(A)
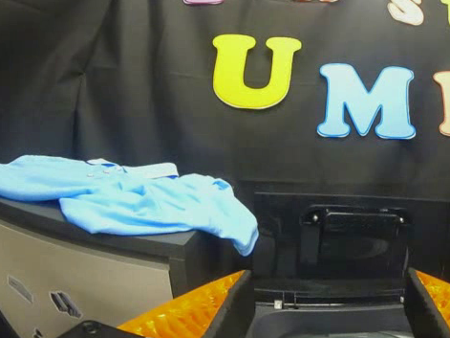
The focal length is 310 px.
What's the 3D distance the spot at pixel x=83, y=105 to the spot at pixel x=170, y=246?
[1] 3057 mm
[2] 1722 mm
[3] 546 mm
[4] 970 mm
[4]
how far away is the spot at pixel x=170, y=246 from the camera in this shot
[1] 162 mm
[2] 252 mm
[2]
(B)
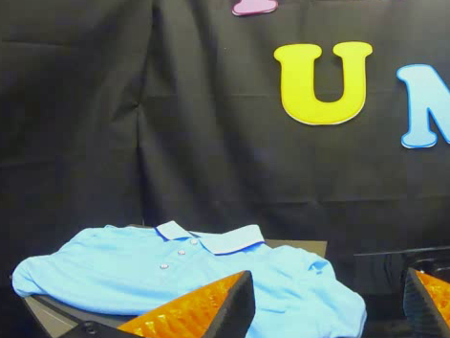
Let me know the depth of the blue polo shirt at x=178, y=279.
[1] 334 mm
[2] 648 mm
[1]
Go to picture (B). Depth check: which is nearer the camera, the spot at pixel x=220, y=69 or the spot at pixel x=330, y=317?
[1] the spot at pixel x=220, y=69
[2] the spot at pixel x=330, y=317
[2]
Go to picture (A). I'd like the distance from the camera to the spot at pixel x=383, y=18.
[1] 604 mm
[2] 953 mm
[2]
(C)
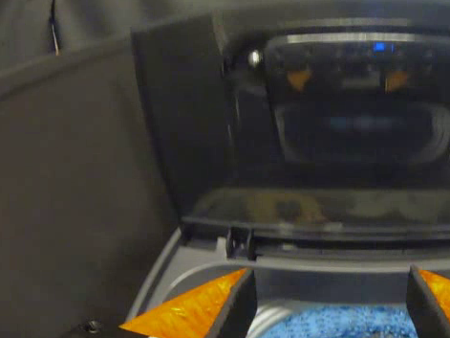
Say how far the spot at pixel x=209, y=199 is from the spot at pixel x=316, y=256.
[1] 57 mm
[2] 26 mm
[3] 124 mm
[3]
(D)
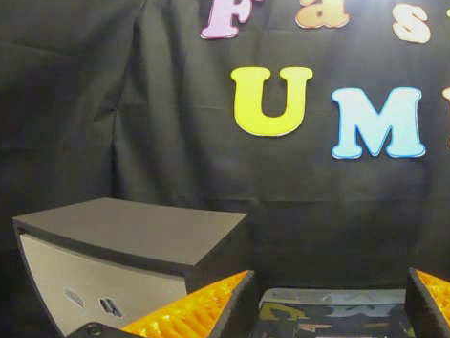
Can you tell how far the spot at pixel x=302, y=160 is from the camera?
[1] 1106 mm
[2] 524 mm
[1]
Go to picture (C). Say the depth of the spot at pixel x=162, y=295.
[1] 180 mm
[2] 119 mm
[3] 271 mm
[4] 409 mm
[3]
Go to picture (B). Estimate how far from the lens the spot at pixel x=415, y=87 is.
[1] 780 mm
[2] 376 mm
[1]
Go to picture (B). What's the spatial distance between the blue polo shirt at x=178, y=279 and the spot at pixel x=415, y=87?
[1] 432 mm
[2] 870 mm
[2]
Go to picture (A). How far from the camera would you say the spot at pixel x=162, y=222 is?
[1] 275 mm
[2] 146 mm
[1]
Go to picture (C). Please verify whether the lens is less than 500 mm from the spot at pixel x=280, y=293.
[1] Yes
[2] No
[1]
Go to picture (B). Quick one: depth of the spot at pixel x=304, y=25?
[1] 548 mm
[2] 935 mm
[2]
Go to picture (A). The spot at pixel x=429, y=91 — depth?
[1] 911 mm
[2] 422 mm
[1]
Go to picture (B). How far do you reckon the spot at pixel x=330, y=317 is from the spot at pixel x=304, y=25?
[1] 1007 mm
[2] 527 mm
[1]
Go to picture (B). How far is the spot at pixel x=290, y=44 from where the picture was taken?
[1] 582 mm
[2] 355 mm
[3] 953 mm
[3]
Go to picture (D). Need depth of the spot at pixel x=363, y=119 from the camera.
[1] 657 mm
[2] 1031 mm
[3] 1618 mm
[2]
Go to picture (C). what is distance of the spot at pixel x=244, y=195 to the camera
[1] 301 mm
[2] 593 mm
[1]
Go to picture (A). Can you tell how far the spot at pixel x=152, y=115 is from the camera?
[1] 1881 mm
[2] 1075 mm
[2]
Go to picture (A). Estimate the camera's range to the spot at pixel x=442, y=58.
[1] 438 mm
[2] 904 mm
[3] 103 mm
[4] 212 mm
[2]
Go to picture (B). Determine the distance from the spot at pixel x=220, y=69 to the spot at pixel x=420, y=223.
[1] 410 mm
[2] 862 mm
[2]
